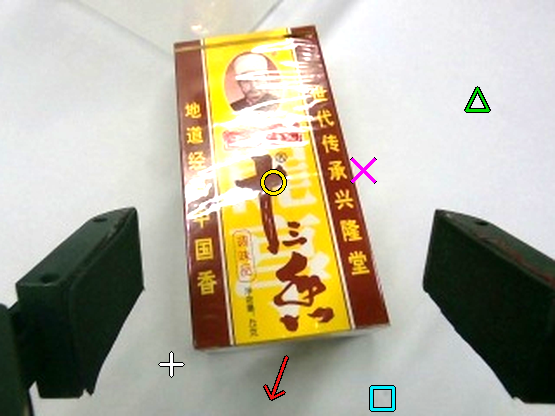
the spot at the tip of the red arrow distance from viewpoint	13.0cm
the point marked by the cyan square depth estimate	13.2cm
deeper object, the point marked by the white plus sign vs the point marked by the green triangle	the point marked by the green triangle
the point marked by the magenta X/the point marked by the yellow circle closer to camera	the point marked by the yellow circle
